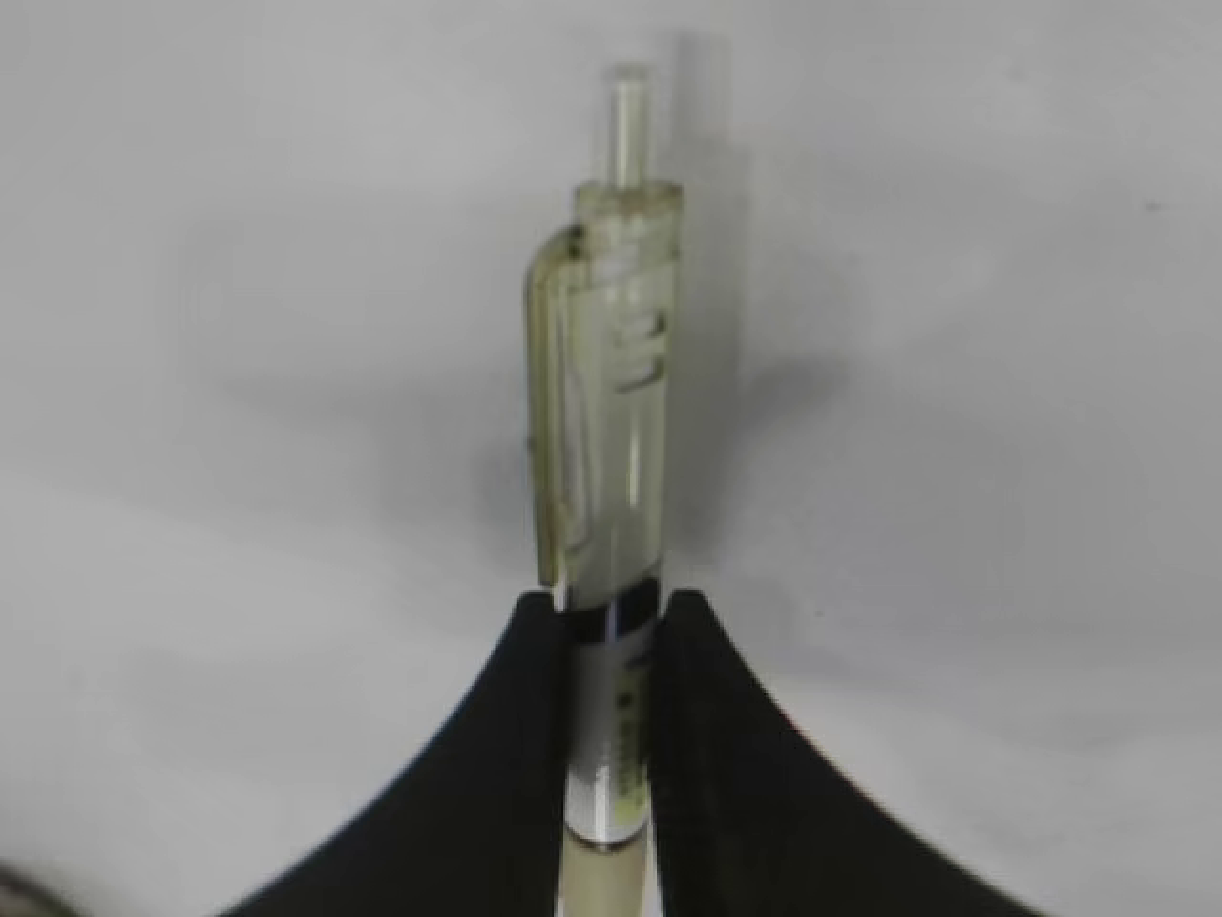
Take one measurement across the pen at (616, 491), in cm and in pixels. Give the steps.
Real span: about 1.4 cm
Edges: (534, 487), (662, 494)
Span in the image = sqrt((662 - 534)^2 + (494 - 487)^2) = 128 px
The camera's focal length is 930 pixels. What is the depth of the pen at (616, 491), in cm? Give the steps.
Distance = focal length * real span / span in the image = 930 * 1.4 / 128 = 10.2 cm
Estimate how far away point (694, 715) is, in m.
0.087
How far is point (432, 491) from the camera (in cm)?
13.6
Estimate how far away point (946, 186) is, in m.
0.102
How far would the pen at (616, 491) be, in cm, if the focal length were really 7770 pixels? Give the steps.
Distance = focal length * real span / span in the image = 7770 * 1.4 / 128 = 85.0 cm
